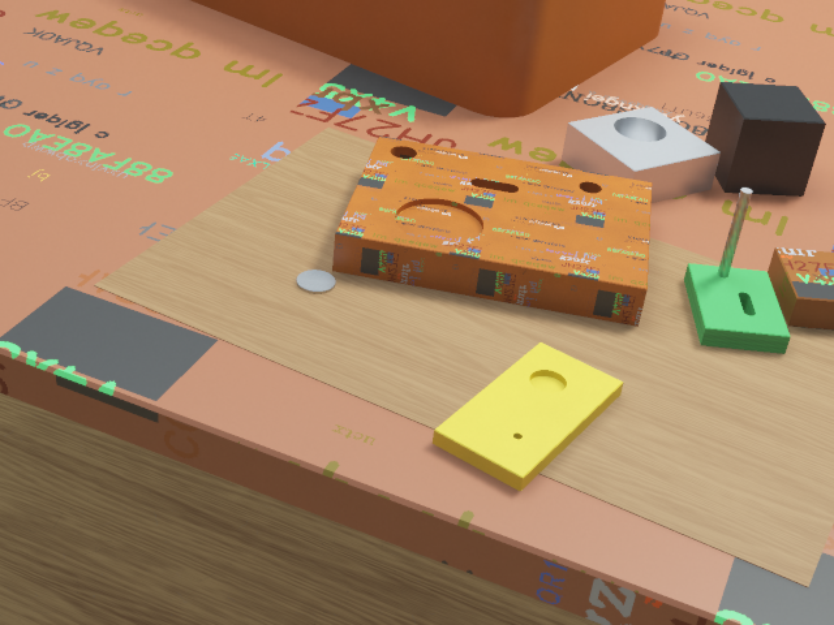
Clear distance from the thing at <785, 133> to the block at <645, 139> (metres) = 0.007
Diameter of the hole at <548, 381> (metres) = 0.019
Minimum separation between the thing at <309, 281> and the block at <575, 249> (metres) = 0.005
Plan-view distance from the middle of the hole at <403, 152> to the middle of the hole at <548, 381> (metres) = 0.213
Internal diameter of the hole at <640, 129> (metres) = 0.035
